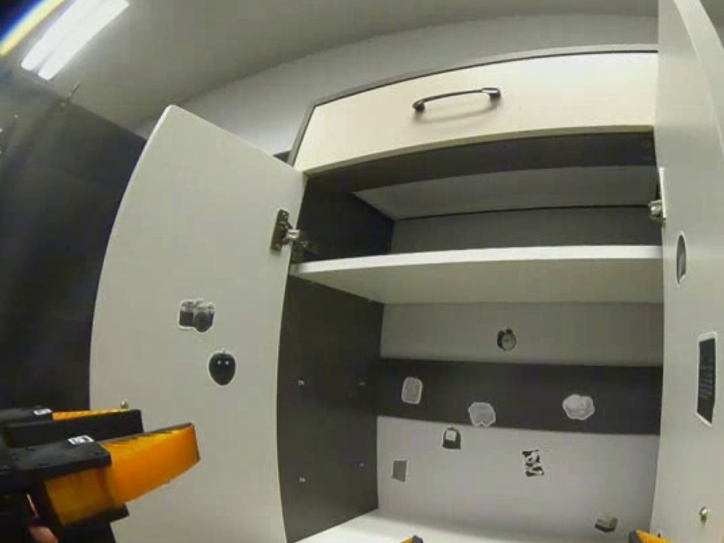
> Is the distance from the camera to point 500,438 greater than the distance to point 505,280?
yes
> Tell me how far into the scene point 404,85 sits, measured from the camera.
60.5 centimetres
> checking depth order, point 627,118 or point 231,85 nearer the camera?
point 627,118
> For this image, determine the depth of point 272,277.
60.1 centimetres
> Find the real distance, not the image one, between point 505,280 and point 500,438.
34.6 centimetres
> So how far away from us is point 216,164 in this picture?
52.4 centimetres
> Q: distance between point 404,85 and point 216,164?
29.7 centimetres
